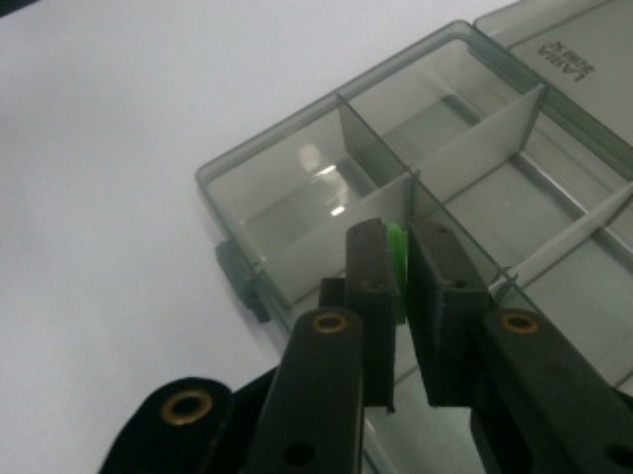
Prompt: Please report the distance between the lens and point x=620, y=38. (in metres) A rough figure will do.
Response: 0.21 metres.

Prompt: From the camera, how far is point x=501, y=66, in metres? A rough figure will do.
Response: 0.17 metres.

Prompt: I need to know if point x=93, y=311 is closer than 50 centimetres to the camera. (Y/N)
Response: Y.

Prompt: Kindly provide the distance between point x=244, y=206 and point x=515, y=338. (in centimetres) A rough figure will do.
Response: 14 centimetres.

